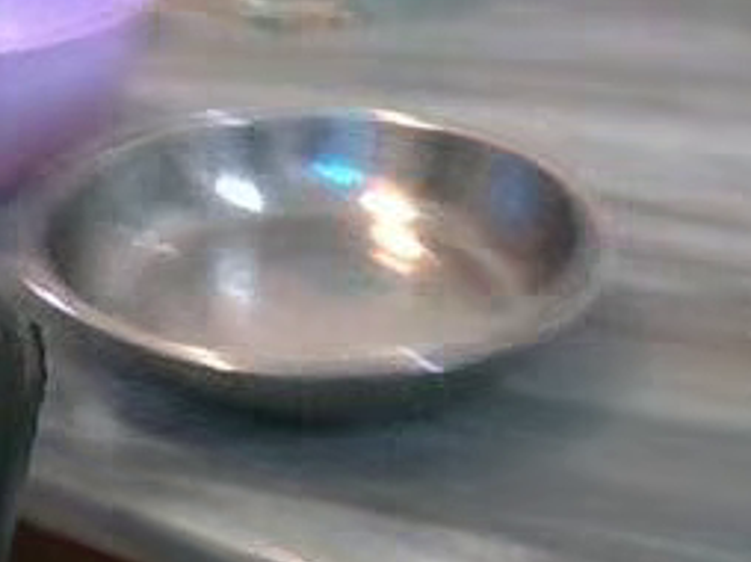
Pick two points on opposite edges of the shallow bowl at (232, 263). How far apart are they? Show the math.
Physical size ≈ 14.7 cm
Endpoints: (25, 263), (598, 263)
Size in pixels = 598 - 25 = 573 px
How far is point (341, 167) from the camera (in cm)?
38.1
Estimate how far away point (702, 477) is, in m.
0.277
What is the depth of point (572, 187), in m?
0.341
